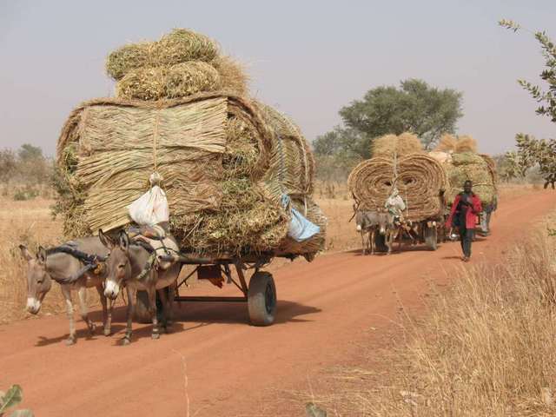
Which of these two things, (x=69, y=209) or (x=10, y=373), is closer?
(x=10, y=373)

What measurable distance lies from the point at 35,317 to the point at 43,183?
2051 inches

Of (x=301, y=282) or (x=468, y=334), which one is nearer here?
(x=468, y=334)

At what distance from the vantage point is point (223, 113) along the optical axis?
10273mm

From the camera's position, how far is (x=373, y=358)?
28.4 feet

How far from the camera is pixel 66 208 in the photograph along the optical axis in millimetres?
11078

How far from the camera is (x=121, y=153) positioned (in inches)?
411

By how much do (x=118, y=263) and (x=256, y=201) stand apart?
210 cm

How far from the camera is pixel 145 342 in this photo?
381 inches

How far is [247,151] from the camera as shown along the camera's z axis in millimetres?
10234

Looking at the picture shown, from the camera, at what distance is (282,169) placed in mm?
10977

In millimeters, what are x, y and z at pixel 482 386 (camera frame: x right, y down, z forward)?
(1636, 1421, 6109)

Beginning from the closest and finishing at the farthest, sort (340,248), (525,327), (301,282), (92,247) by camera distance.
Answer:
1. (525,327)
2. (92,247)
3. (301,282)
4. (340,248)

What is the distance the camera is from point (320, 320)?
11.3 metres

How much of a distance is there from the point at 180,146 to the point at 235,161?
0.77 m

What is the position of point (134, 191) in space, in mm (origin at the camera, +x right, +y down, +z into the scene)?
(-1939, -228, 10305)

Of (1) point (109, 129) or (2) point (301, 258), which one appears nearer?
(1) point (109, 129)

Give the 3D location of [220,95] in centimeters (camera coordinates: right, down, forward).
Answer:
(-79, -154, 1040)

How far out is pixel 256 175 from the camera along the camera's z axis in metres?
10.4

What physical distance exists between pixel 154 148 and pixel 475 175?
59.4 feet

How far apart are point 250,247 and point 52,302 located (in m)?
4.20

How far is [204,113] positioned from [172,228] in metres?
1.62

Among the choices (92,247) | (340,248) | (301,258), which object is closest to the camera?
(92,247)
